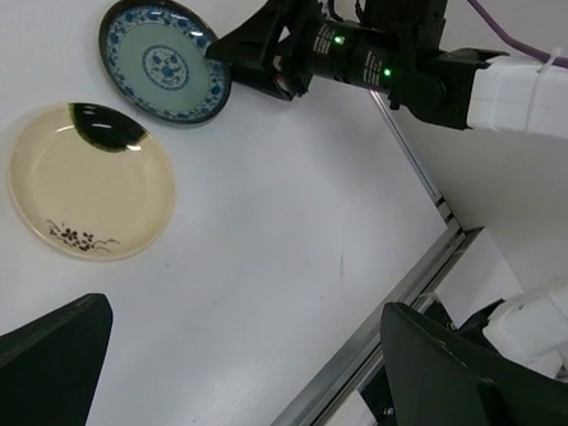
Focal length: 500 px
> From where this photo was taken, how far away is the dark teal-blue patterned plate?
Around 21.8 inches.
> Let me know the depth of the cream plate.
Around 18.4 inches.
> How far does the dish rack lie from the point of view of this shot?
No dish rack visible.
